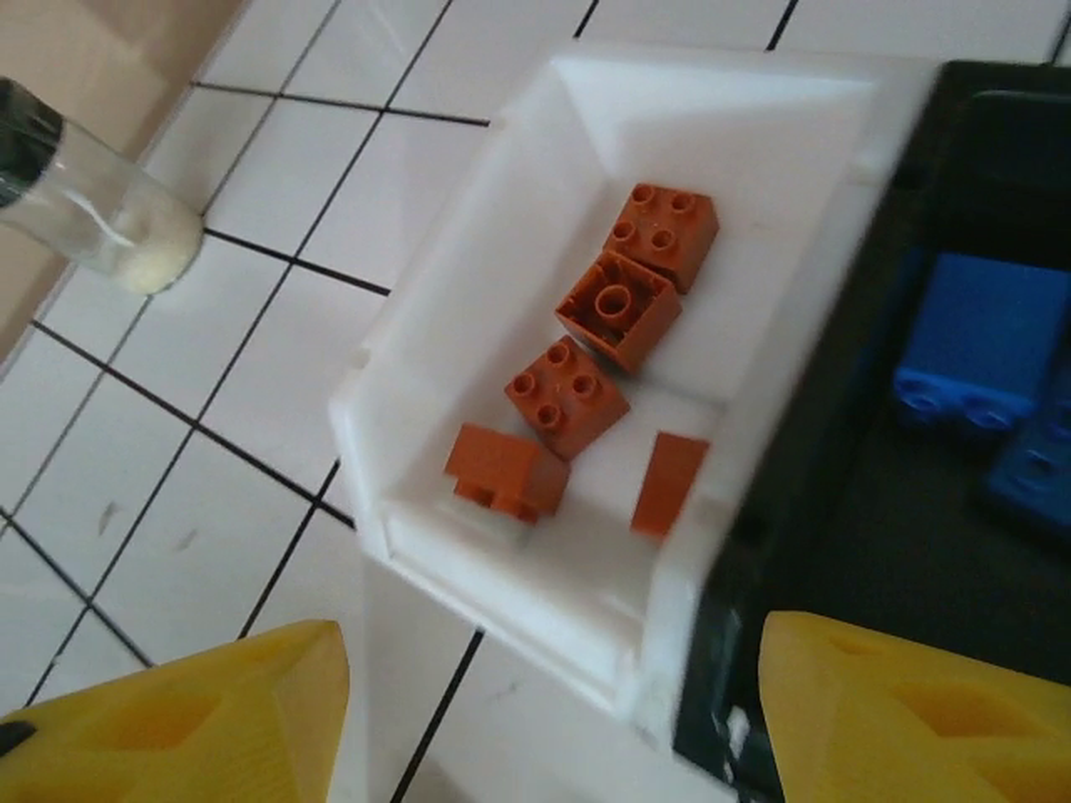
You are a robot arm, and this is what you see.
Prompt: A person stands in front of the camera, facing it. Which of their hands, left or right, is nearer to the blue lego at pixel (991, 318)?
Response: Left

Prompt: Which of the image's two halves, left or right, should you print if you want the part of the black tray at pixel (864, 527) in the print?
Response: Right

